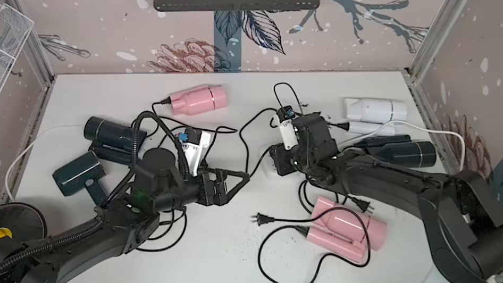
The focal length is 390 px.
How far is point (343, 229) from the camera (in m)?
0.860
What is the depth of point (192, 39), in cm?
118.3
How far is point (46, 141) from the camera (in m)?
1.073
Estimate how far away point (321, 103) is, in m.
1.147
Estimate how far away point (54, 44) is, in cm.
118.8
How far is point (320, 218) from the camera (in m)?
0.886
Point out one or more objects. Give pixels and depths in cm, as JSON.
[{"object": "black cord of white dryer", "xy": [302, 103], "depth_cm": 115.8}, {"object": "pink blow dryer", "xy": [194, 101], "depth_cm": 108.8}, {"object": "dark blow dryer", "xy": [403, 151], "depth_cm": 96.9}, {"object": "white folded blow dryer", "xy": [366, 115], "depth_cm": 106.4}, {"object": "dark folded blow dryer", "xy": [118, 143], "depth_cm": 101.2}, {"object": "white wire mesh basket", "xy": [3, 33], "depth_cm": 105.1}]
